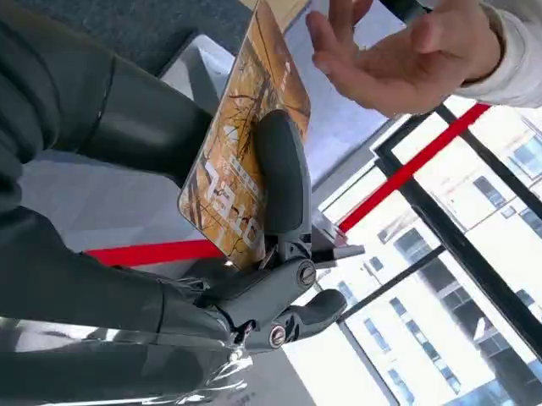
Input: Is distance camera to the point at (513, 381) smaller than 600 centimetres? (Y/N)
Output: Y.
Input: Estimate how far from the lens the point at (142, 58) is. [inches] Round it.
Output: 55 inches.
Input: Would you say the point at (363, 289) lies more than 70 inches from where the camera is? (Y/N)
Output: Y.
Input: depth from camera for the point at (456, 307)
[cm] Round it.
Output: 321 centimetres.
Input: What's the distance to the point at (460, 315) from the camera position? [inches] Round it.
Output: 125 inches.
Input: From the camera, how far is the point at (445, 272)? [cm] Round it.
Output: 329 centimetres.
